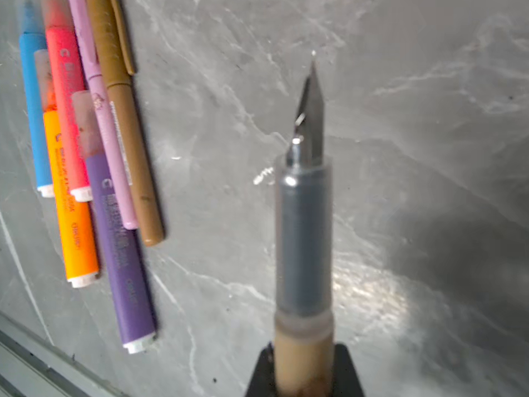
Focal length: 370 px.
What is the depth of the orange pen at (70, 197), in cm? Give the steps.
Real size ≈ 13.3 cm
Edge pixels: (47, 52), (84, 285)
Apparent size = sqrt((84 - 47)^2 + (285 - 52)^2) = 236 px
Depth = focal length * real size / apparent size = 370 * 13.3 / 236 = 20.9 cm
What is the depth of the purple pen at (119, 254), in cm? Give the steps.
Real size ≈ 13.3 cm
Edge pixels: (81, 91), (142, 351)
Apparent size = sqrt((142 - 81)^2 + (351 - 91)^2) = 267 px
Depth = focal length * real size / apparent size = 370 * 13.3 / 267 = 18.4 cm
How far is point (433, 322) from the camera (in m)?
0.13
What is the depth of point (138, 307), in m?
0.19
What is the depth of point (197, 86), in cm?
18.0
